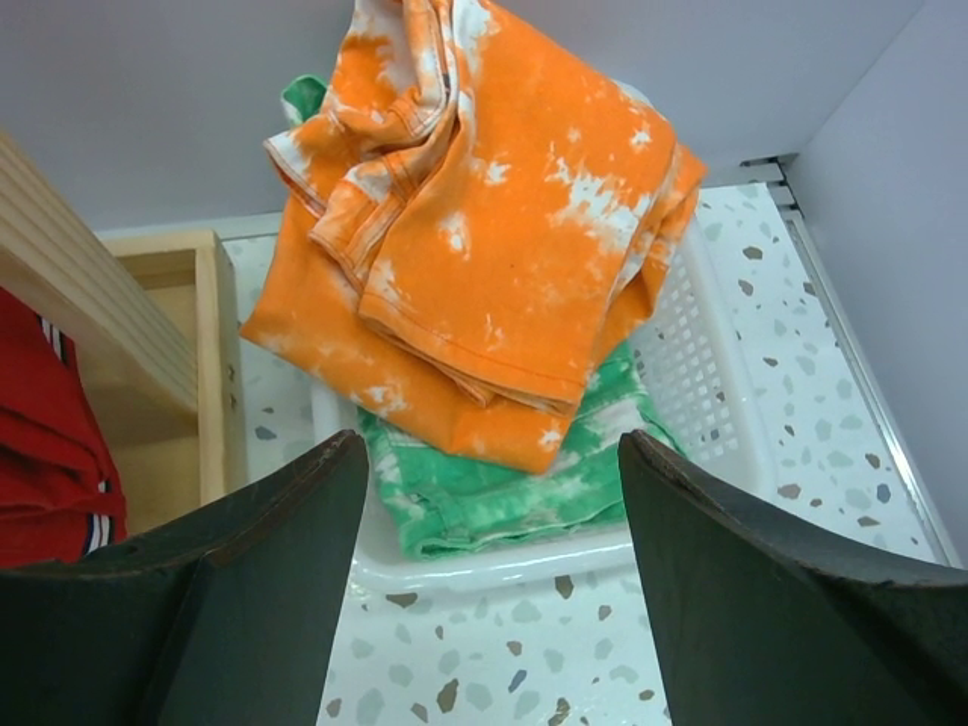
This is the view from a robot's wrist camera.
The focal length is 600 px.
- Would you need to add to the basket at pixel [711, 363]'s x-coordinate to reach the centre's x?
- no
- Which of the image's two halves, left or right, should you print if you want the part of the basket at pixel [711, 363] in the print?
- right
